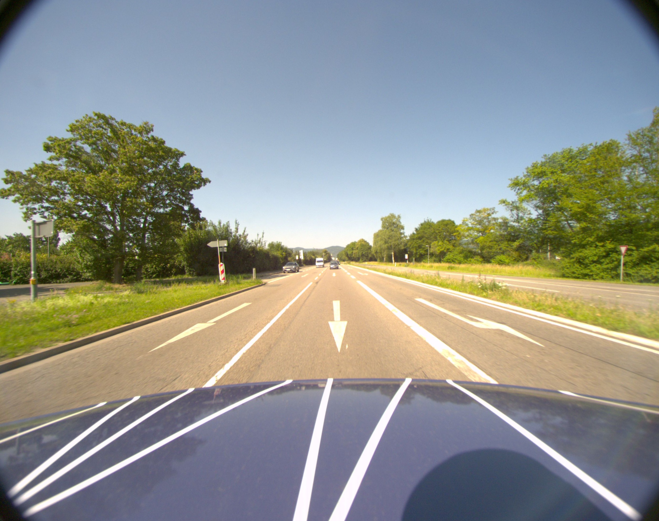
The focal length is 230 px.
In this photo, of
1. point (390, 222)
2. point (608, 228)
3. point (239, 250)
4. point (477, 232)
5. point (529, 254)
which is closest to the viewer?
point (608, 228)

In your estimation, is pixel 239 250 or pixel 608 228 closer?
pixel 608 228

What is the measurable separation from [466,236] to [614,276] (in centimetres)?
3719

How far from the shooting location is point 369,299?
9.94 meters

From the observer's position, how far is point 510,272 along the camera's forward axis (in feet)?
87.7

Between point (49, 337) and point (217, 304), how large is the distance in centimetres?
474

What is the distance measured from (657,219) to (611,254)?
10.7 ft

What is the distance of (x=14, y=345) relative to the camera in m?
4.60

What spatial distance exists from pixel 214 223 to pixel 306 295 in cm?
2273

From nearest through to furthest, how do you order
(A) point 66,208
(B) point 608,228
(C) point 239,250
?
(A) point 66,208, (B) point 608,228, (C) point 239,250

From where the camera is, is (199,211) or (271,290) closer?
(271,290)

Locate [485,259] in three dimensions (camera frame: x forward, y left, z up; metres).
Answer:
(48.48, -32.50, 0.79)

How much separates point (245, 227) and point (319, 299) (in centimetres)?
2165

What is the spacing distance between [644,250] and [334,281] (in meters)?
22.1

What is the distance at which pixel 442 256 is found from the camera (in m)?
60.6

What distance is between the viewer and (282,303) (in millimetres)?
9418

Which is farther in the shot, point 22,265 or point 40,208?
point 22,265

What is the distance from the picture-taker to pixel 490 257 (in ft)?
149

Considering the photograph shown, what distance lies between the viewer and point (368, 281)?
17.6 m

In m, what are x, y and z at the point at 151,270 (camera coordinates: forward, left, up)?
(22.99, 17.80, -0.74)

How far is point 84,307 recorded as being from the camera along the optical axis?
7.40m

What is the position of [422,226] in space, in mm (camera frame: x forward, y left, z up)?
(75988, -30291, 12097)

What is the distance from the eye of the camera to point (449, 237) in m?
65.4
